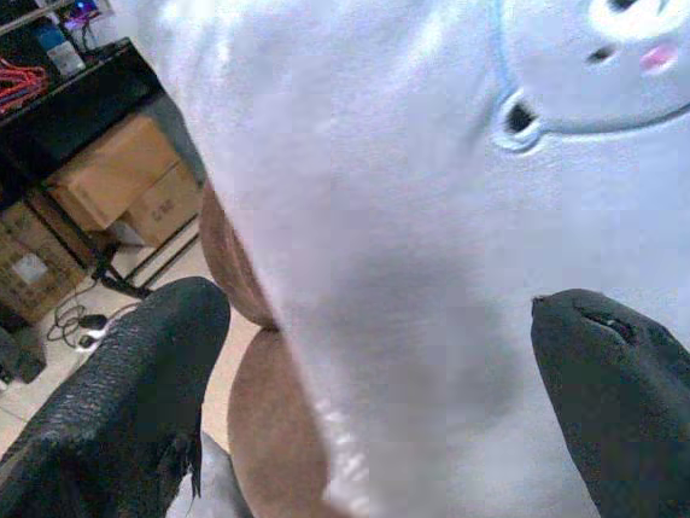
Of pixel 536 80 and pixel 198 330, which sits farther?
pixel 536 80

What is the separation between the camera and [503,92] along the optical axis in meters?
0.163

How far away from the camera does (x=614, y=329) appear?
78 mm

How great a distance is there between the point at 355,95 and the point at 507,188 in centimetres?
6.2

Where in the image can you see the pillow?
[426, 280]

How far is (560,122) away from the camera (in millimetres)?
163

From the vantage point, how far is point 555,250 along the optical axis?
179 millimetres

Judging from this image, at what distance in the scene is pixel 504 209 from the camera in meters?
0.177

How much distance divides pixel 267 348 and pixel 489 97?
0.633 meters

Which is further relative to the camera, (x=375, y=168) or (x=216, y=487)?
(x=216, y=487)

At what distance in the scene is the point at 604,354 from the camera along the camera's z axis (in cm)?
7.7

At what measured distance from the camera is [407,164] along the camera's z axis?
0.578 ft

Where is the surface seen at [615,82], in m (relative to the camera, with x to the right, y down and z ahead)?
(0.085, -0.055, 0.155)

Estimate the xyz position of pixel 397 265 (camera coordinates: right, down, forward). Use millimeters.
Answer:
(20, 2, 193)

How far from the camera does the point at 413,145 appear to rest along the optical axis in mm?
173

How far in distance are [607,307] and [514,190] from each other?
96mm

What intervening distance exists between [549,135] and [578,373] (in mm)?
105
